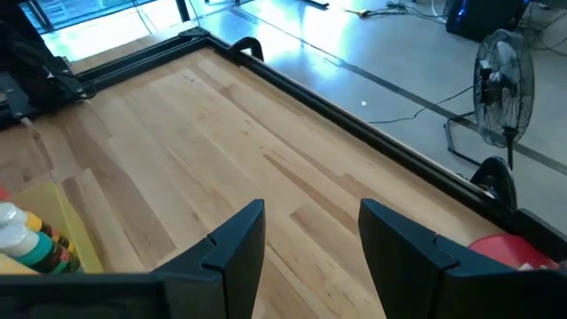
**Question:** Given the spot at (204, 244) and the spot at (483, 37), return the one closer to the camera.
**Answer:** The spot at (204, 244)

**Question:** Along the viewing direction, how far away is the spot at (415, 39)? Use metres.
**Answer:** 2.47 metres

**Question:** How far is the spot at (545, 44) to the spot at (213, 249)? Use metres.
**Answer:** 3.16 metres

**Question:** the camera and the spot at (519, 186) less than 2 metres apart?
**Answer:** Yes

